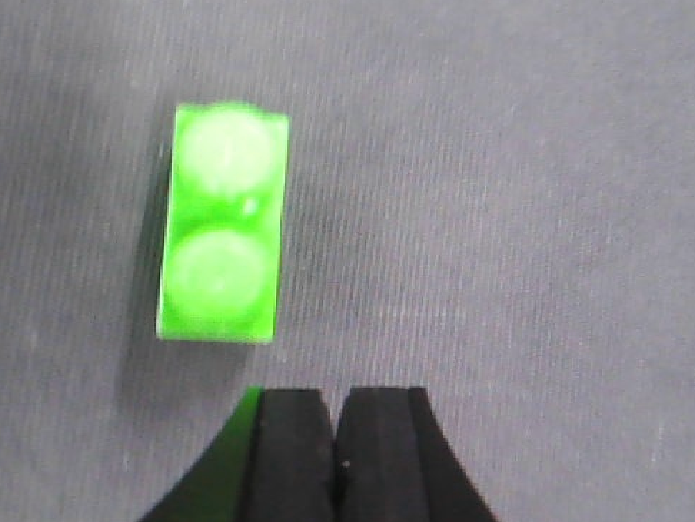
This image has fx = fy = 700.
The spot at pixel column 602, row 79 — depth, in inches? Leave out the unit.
10.3

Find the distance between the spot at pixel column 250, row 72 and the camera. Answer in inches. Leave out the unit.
9.1

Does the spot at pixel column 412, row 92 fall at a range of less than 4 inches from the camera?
No

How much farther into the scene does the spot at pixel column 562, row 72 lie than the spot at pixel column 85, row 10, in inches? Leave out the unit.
1.5

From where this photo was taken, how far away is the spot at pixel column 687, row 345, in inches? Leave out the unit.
10.4

